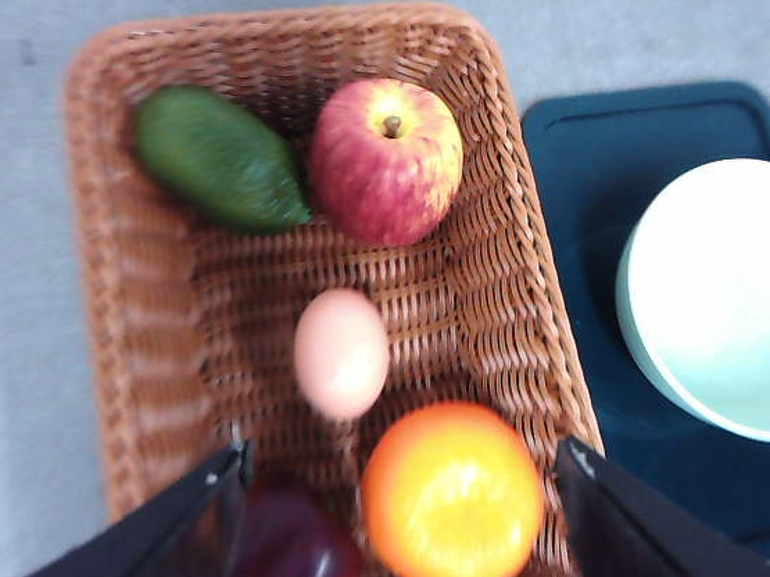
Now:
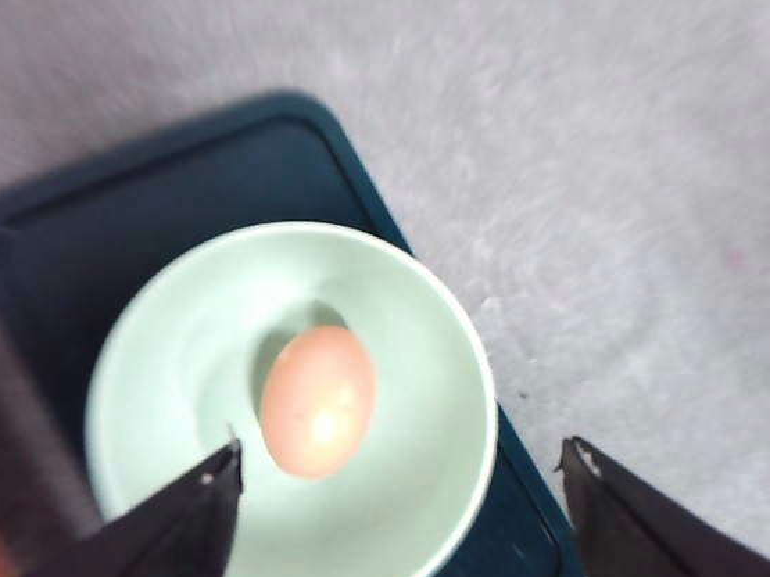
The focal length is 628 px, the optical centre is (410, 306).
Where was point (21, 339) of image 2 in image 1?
[544, 199]
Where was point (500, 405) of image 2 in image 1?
out of view
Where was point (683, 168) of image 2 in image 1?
out of view
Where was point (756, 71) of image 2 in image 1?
out of view
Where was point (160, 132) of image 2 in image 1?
[651, 90]
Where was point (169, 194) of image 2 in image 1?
[648, 134]
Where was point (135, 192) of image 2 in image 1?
[627, 125]
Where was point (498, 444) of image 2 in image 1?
out of view
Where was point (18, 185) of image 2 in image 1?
[560, 101]
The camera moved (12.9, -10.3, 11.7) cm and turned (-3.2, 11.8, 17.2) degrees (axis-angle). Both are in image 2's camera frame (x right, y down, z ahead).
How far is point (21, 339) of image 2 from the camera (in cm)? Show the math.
Same point in image 1: (544, 199)
Lens distortion: small
Without the rotation = (544, 199) rotated by (3.2, -11.8, -17.2) degrees = (373, 149)
Parallax in x = 373 − 21 = 352 px
Pixels from centre = 373 − 410 = -37 px
Depth = (focal length × move right − pixels from centre × move ahead) / parallax = (628 × 12.9 − (-37) × 11.7) / 352 = (8101.2 − (-432.9)) / 352 = 8534.1 / 352 = 24.2 cm
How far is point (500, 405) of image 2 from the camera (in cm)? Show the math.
Same point in image 1: out of view, so can't triangulate
Estimated depth ≈ 29.7 cm
